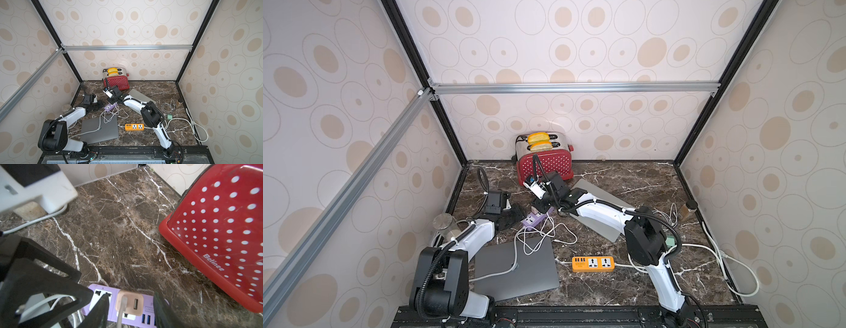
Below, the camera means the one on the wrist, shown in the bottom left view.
In this image, is the laptop charger at column 129, row 303 less than 2.3 centimetres from the tips of the fingers?
1. No
2. Yes
=> 1
In the approach direction, what's the distance between the fingertips and the purple power strip at column 113, row 291?
1. 2.9 centimetres
2. 5.9 centimetres
3. 2.0 centimetres
4. 4.1 centimetres
=> 2
What left-right shift would put the TCP in line with the purple power strip at column 113, row 291?
1. 3.4 centimetres to the left
2. 3.4 centimetres to the right
=> 1
